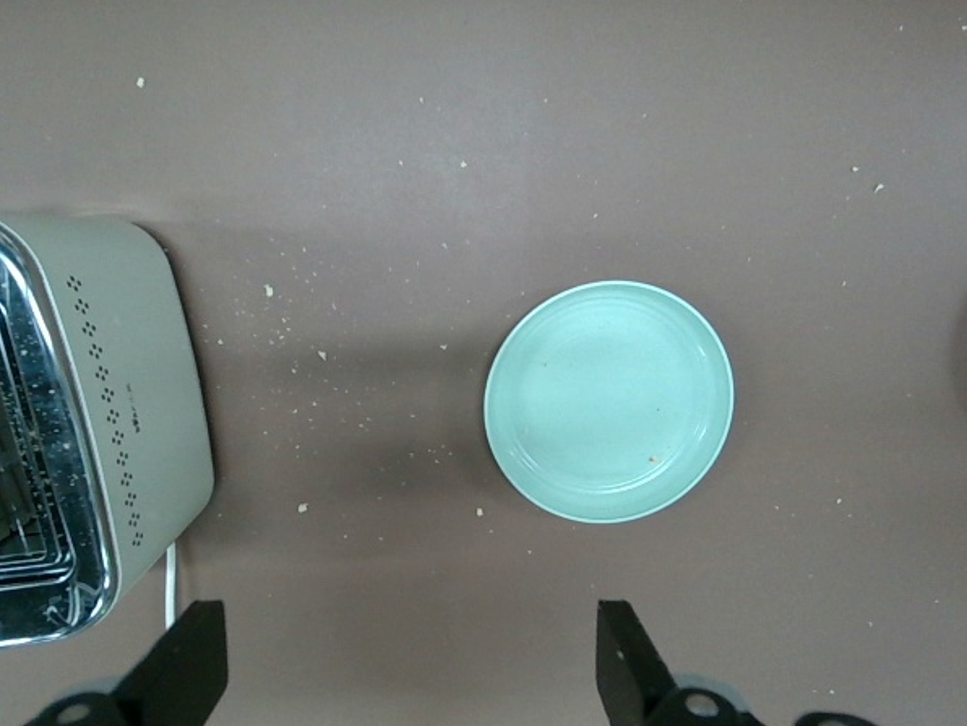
required lateral move for the plate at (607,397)	right
gripper advance to level with the plate (centimetres)	35.3
